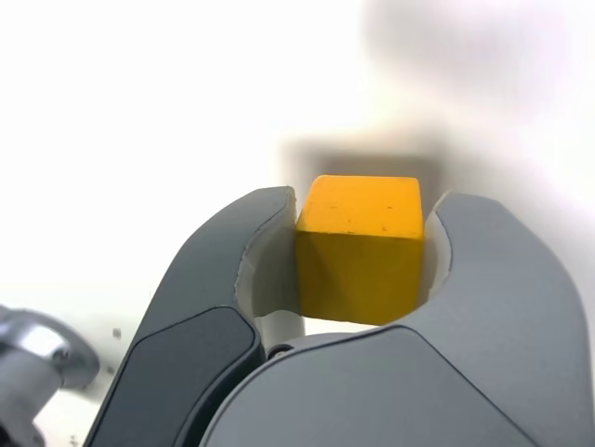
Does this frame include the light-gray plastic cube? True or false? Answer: false
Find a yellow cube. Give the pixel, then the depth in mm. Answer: (363,247), 107 mm
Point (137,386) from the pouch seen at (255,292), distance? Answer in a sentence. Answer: The camera can't see the pouch from here.
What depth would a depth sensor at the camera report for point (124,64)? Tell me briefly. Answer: Looks like 183 mm.
